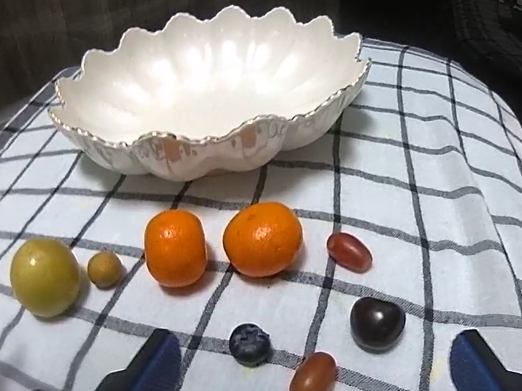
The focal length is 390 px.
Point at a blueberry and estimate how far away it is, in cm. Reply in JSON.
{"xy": [248, 341], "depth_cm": 18.4}
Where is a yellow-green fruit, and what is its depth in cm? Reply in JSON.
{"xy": [44, 265], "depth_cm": 17.8}
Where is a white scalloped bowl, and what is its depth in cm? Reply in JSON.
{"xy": [190, 99], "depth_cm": 36.9}
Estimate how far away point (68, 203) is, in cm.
26.7
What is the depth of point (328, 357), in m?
0.179
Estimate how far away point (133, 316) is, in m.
0.203
